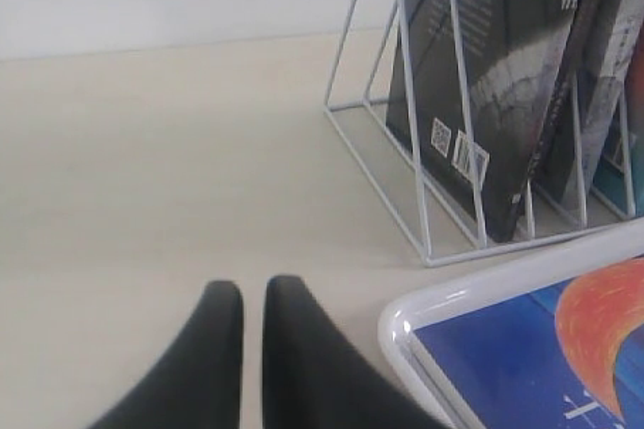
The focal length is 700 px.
How far is the tray located at (404, 328) from the end of the gripper fingers?
25.8 centimeters

